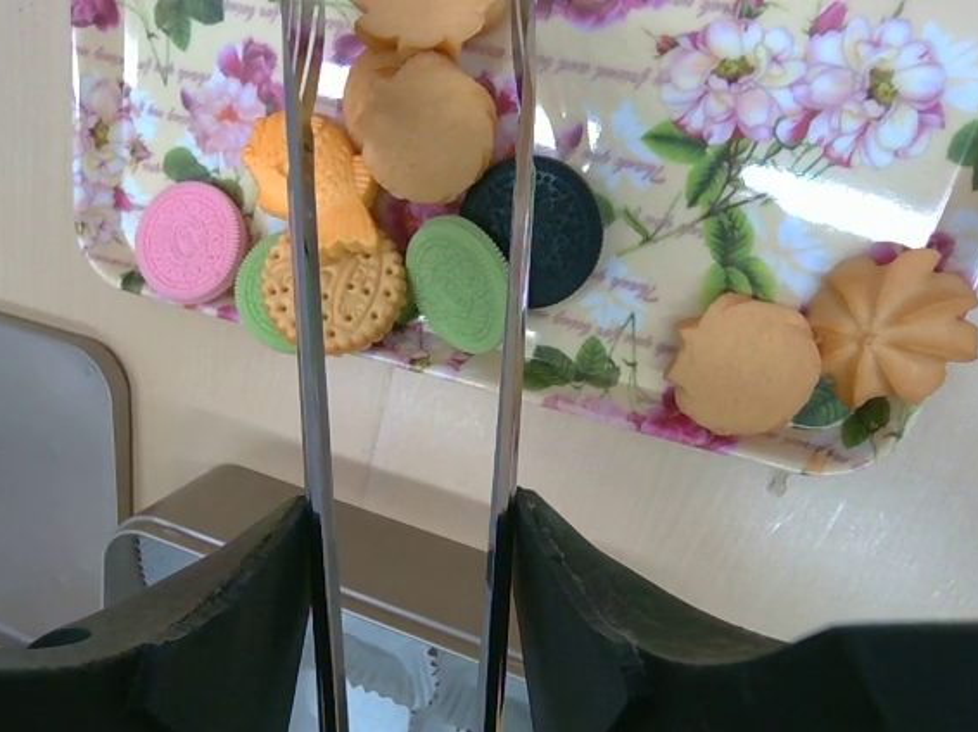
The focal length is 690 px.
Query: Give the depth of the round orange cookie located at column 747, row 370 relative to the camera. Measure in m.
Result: 0.197
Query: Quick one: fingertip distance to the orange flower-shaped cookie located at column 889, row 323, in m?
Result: 0.137
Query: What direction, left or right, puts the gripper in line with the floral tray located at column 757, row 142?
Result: right
